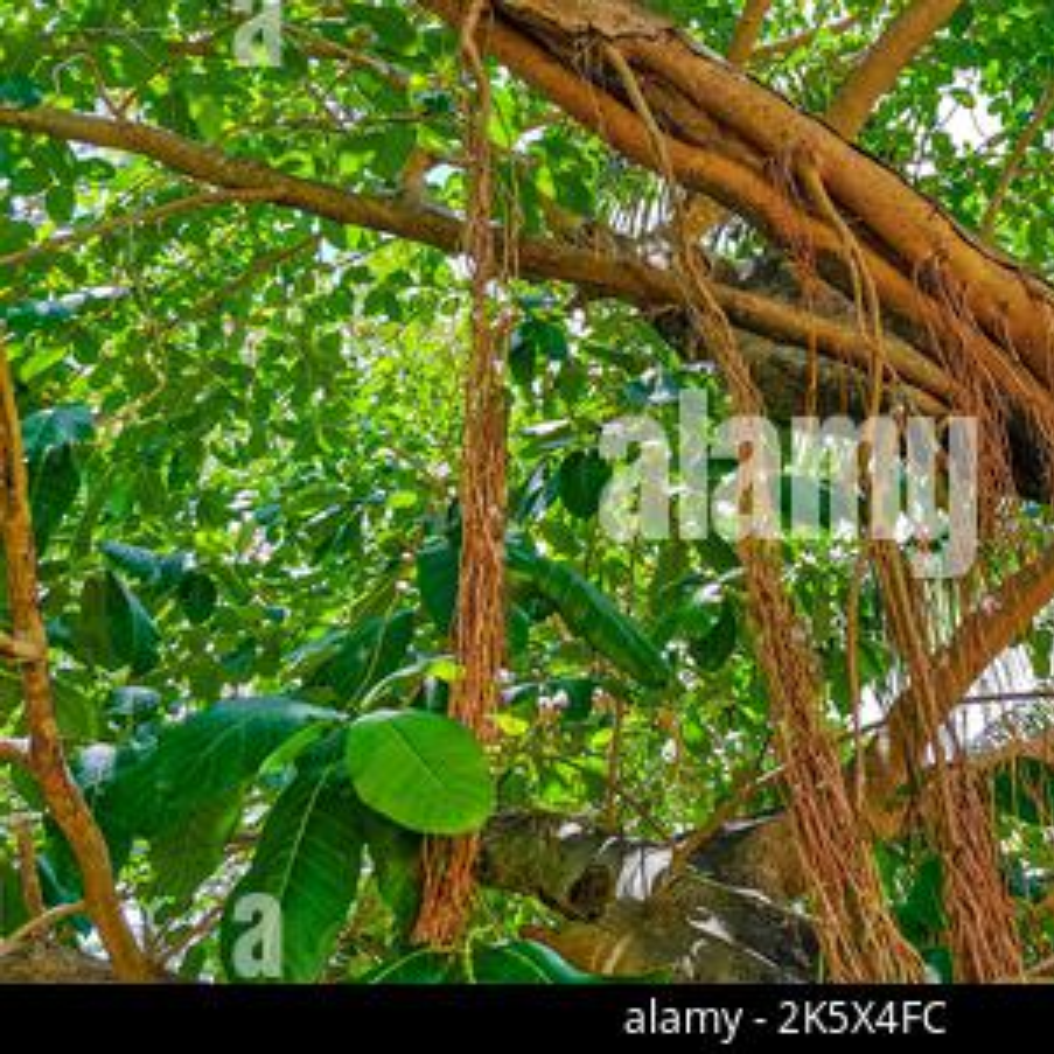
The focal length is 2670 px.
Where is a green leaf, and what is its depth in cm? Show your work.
Position in the image: (204, 761)
Endpoints: (113, 814), (320, 709)
Apparent size = √((320 − 113)² + (814 − 709)²) = 232 px
True size ≈ 25.0 cm
Depth = focal length × true size ÷ apparent size = 2670 × 25.0 ÷ 232 = 287.7 cm
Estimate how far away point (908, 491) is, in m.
3.689
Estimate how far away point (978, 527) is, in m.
3.720
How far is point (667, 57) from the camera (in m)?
3.772
